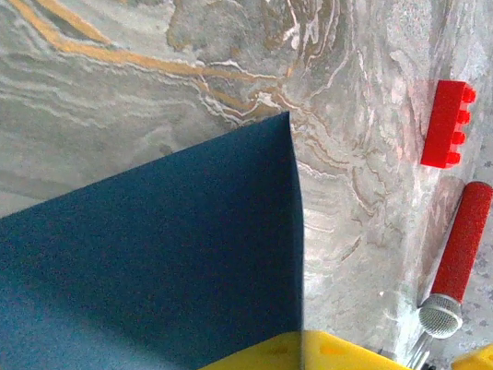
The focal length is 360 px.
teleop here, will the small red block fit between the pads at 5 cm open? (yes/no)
Yes.

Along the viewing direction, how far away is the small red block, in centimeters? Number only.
26.5

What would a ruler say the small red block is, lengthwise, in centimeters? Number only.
6.3

